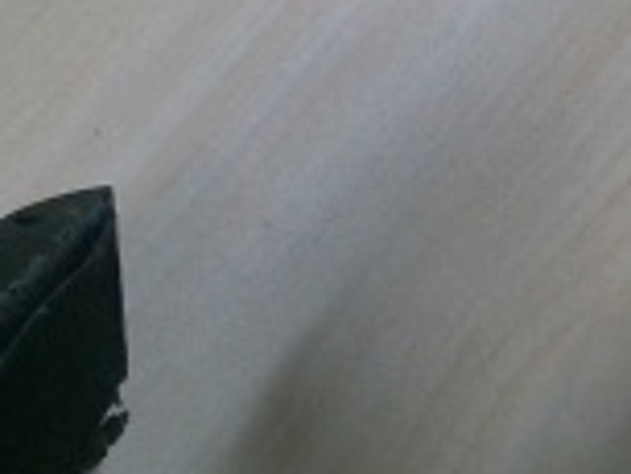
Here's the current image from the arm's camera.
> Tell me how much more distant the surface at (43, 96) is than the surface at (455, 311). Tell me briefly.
Something like 0.9 inches.
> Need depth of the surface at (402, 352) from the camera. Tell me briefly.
Somewhere near 5.1 inches.
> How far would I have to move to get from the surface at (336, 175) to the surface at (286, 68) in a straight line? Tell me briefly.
~0.8 inches
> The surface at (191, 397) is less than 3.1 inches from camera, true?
No.
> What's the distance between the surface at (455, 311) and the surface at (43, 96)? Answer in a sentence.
My estimate is 3.0 inches.
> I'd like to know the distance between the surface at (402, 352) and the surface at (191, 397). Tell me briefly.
Roughly 1.2 inches.
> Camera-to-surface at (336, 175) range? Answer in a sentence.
It's about 5.4 inches away.
